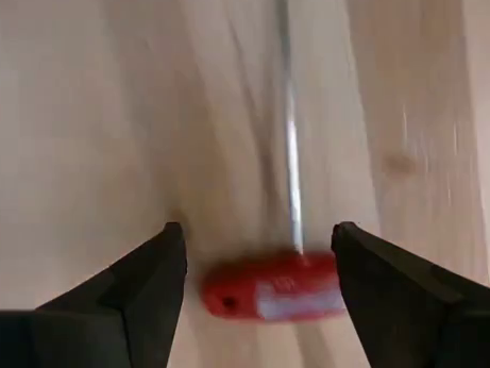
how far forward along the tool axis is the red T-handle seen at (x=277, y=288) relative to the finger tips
1.1 cm
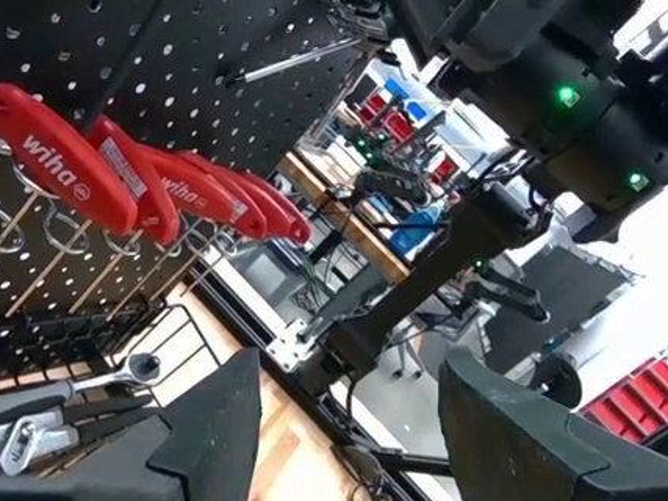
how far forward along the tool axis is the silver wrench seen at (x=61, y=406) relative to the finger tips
26.3 cm
